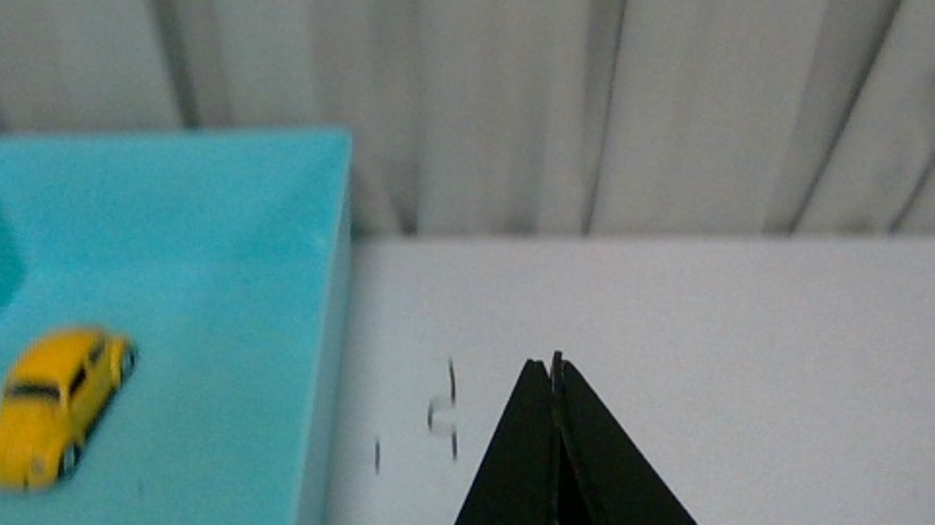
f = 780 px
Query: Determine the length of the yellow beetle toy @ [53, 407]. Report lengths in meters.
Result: around 0.091m
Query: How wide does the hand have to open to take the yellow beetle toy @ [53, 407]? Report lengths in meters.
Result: around 0.048m
